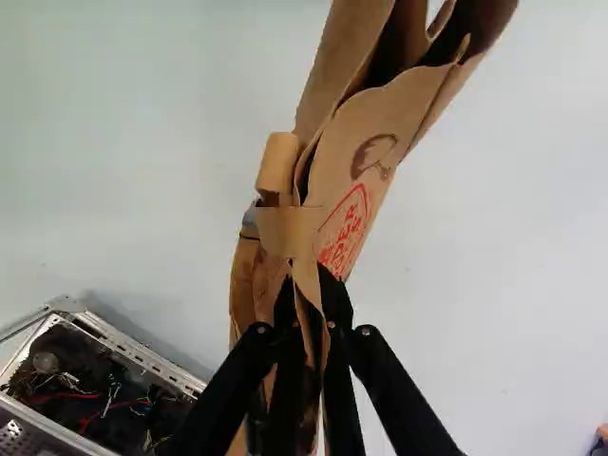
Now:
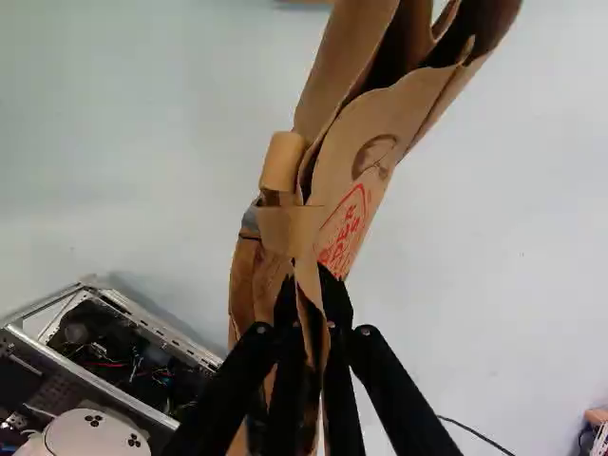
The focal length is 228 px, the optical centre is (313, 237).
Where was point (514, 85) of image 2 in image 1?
[536, 79]
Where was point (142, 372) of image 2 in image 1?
[119, 403]
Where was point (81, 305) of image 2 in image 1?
[51, 330]
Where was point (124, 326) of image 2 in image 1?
[99, 353]
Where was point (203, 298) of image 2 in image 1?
[188, 319]
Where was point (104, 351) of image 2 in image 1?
[76, 381]
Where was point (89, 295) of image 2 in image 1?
[60, 319]
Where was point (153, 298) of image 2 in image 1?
[133, 319]
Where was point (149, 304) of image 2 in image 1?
[129, 325]
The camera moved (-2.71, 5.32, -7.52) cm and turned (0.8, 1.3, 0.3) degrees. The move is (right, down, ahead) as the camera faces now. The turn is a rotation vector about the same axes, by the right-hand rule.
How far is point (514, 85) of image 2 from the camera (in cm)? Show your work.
In image 1: (536, 79)
Lens distortion: too large to triangulate
Estimated depth ≈ 85.0 cm
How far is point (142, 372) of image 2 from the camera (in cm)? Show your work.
In image 1: (119, 403)
Lens distortion: too large to triangulate
Estimated depth ≈ 58.2 cm
